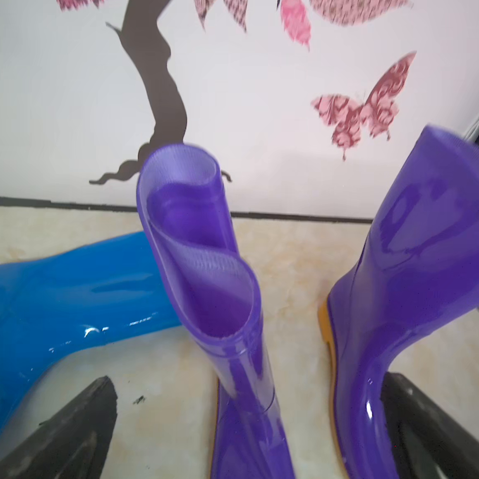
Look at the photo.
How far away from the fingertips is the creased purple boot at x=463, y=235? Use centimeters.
21.9
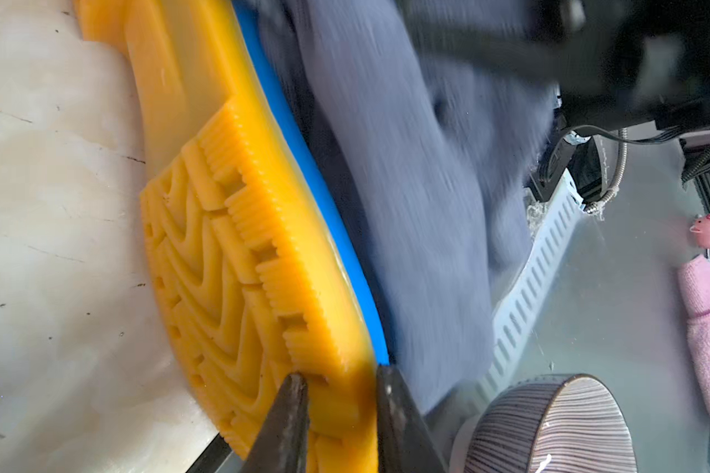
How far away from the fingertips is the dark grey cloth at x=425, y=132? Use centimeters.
6.7
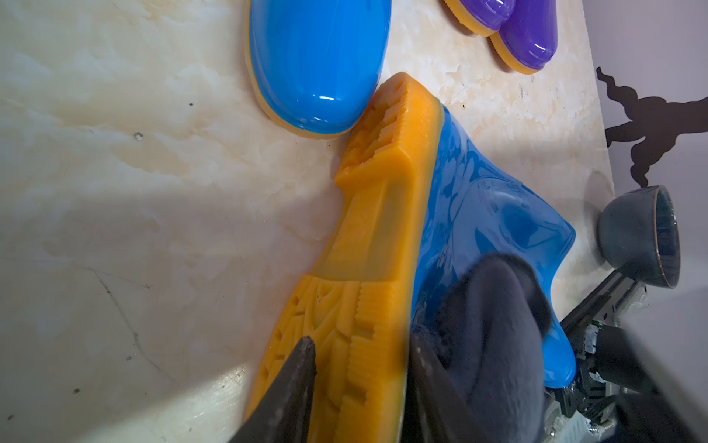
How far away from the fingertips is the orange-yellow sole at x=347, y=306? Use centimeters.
1.7
